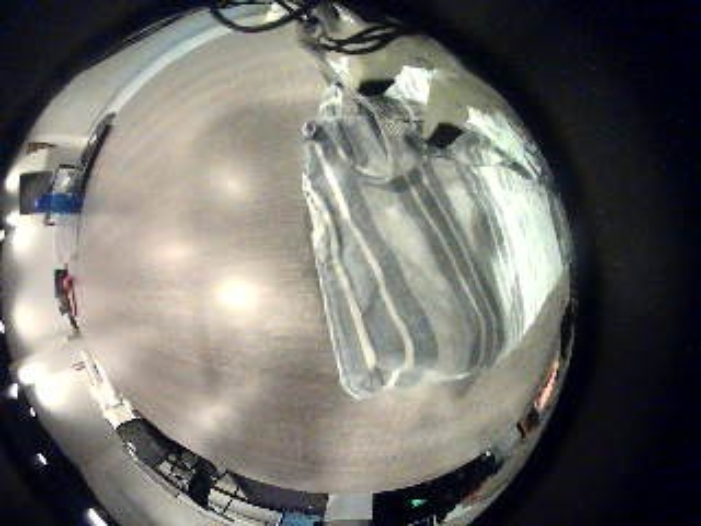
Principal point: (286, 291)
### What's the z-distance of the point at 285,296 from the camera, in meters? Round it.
around 0.10 m

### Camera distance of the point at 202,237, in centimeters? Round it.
around 12 cm

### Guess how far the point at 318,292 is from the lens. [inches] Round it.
around 4 in

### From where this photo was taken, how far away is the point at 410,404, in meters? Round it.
around 0.09 m

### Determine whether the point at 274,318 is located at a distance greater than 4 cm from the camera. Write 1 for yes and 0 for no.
1

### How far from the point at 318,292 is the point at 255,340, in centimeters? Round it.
around 6 cm

